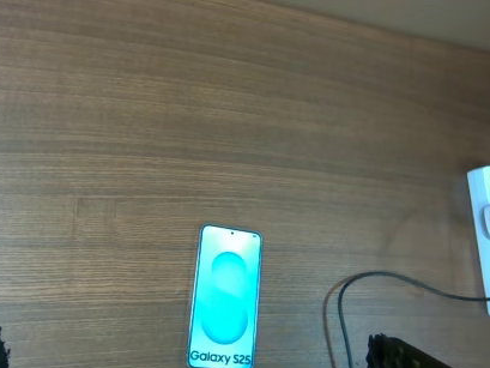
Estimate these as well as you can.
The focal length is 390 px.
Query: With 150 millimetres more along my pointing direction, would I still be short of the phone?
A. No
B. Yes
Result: B
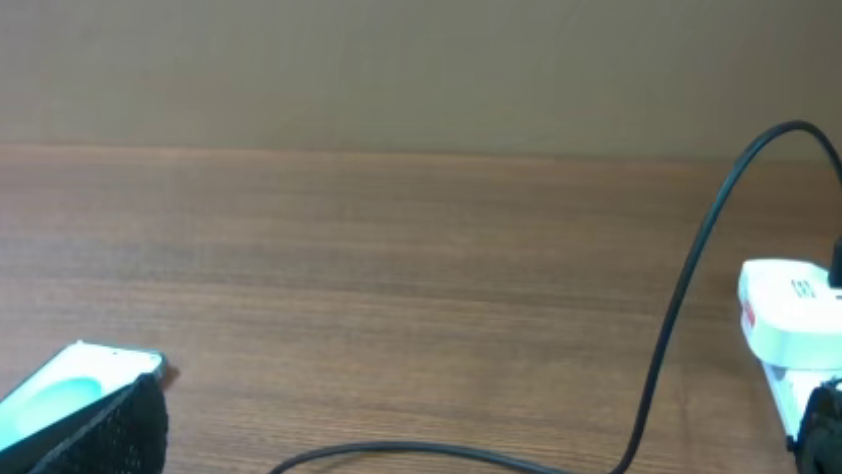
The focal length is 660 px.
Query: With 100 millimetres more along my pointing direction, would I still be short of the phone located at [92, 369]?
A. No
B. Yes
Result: B
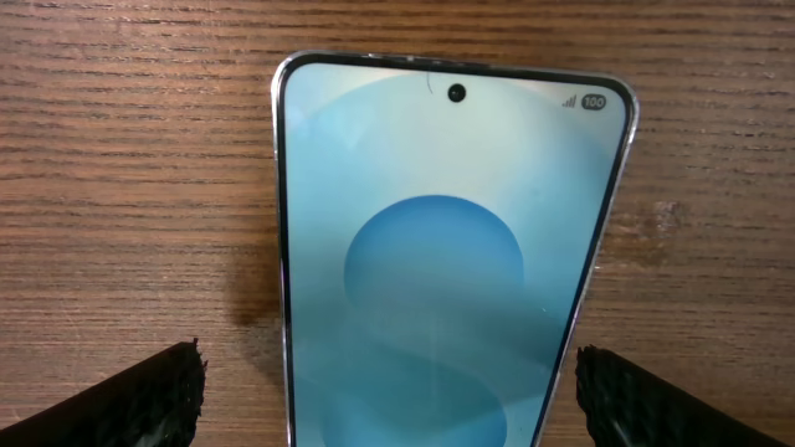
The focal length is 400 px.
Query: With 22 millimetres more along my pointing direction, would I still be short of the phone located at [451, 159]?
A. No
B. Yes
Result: A
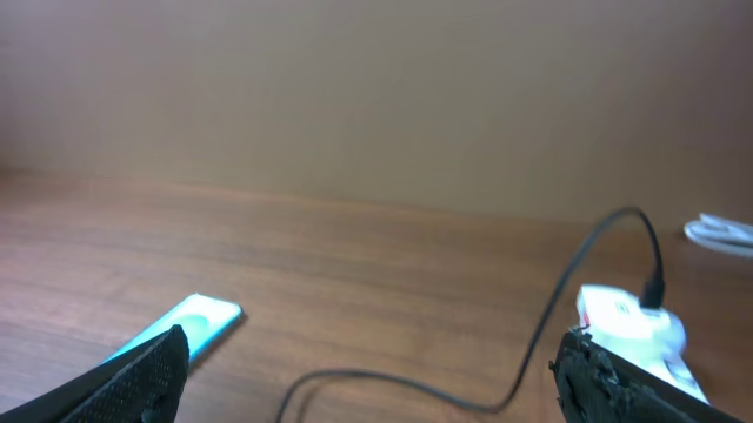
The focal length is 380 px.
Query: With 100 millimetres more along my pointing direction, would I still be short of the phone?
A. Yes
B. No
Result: A
